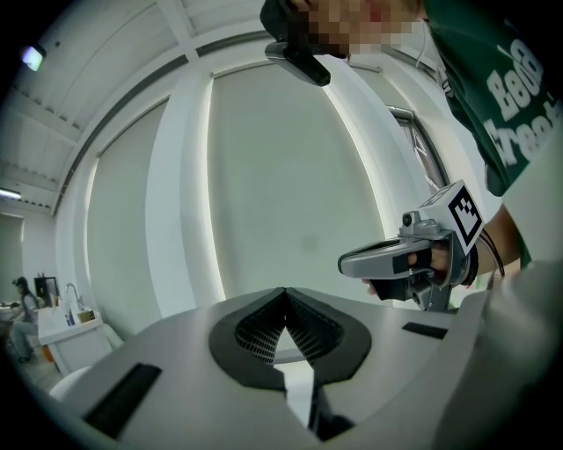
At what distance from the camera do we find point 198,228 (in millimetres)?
445

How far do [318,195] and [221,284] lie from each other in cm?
55.1

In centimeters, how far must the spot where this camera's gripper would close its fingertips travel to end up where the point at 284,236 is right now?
41.2

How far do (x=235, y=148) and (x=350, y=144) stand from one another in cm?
55.7

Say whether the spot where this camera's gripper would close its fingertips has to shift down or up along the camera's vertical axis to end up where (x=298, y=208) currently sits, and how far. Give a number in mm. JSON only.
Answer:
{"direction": "up", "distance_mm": 121}

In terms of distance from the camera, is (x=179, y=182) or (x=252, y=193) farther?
(x=252, y=193)

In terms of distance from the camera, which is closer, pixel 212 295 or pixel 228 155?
pixel 212 295

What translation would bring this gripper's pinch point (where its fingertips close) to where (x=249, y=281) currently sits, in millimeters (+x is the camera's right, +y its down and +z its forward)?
(-139, 176, 398)

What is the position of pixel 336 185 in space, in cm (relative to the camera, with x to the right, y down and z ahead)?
(23.3, -17.3, 52.9)

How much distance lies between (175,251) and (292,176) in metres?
0.53

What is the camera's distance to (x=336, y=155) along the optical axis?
0.54 meters

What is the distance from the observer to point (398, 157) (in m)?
0.35

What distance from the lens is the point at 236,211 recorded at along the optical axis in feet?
1.77

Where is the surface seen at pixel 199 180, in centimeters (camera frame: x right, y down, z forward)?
(-35.0, -19.1, 49.6)

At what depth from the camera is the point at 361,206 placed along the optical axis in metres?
0.52

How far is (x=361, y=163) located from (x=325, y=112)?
347 millimetres

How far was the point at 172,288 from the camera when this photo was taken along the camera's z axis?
0.35 m

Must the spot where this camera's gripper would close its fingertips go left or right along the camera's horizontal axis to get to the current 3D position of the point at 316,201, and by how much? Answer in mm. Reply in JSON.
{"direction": "right", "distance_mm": 133}

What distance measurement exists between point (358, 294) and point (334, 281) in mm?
131

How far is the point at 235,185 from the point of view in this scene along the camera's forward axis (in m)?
0.55

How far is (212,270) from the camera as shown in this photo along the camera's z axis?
47.0cm

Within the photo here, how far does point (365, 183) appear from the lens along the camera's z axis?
0.52 metres

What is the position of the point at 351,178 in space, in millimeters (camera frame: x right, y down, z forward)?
(307, -205, 527)

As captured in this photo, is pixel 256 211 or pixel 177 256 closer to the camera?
pixel 177 256

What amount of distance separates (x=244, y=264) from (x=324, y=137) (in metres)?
0.68
